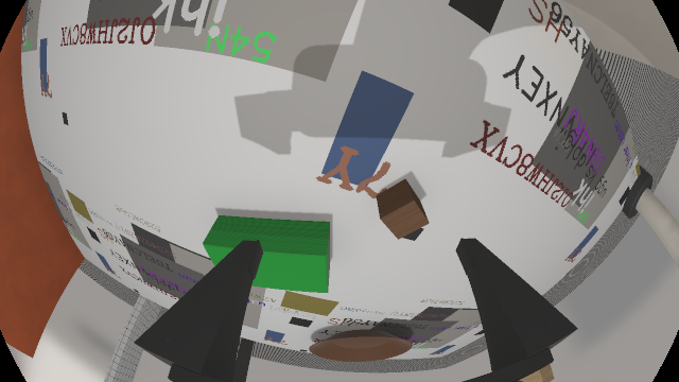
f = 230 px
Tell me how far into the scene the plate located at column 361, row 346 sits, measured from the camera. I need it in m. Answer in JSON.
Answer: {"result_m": 0.354}
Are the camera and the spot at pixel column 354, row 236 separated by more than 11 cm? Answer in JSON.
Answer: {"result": true}
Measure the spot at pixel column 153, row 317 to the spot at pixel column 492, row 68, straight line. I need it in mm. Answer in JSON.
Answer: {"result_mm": 1796}
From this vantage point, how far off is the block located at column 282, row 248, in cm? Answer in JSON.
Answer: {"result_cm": 15.0}
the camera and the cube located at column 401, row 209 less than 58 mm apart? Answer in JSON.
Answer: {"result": false}
